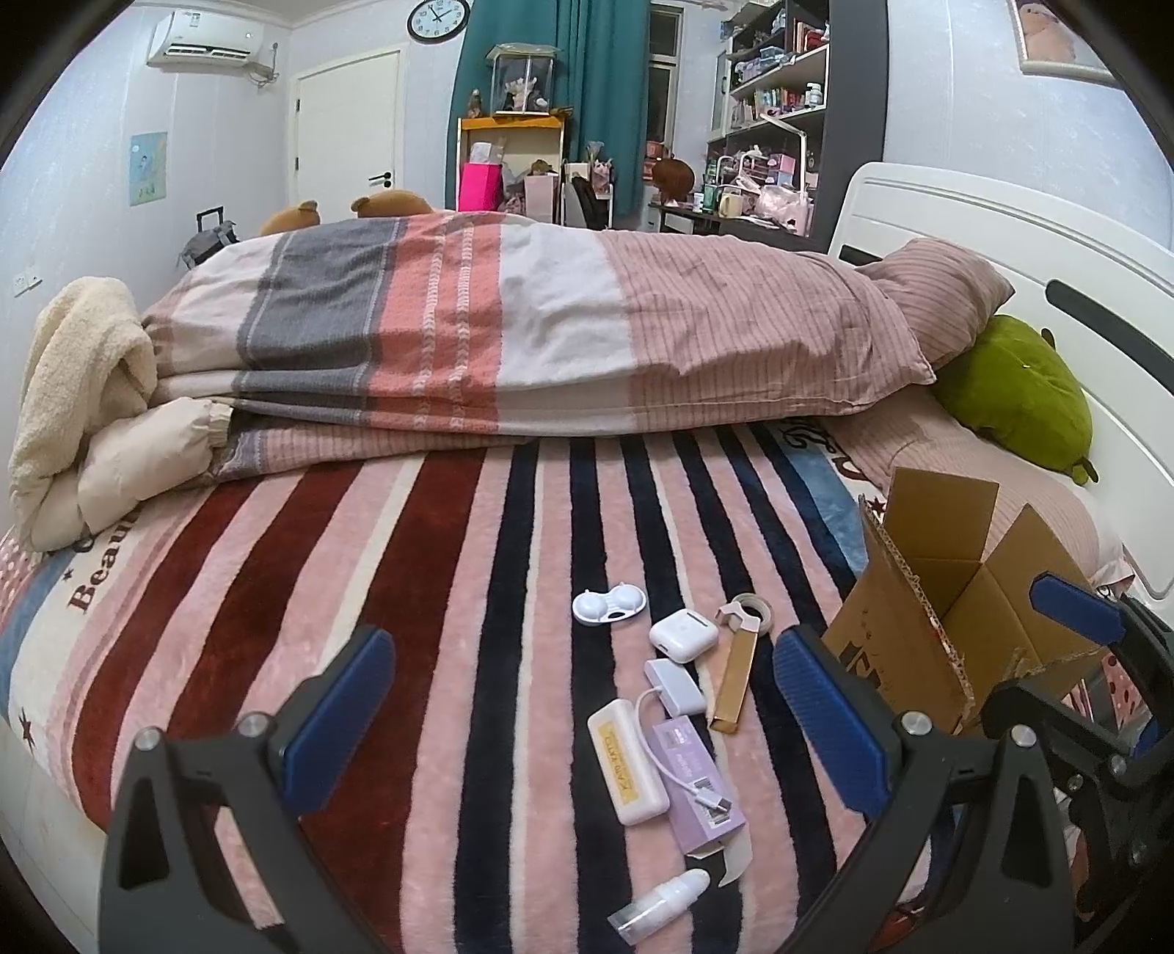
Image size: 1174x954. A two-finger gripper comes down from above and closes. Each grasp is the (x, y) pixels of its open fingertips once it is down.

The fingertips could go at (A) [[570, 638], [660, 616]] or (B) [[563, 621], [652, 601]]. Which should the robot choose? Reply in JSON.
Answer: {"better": "B", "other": "slips"}

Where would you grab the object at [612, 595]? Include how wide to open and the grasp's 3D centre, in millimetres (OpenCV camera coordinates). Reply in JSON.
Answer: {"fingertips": [[599, 587], [620, 634]], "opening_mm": 51, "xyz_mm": [20, 94, 365]}

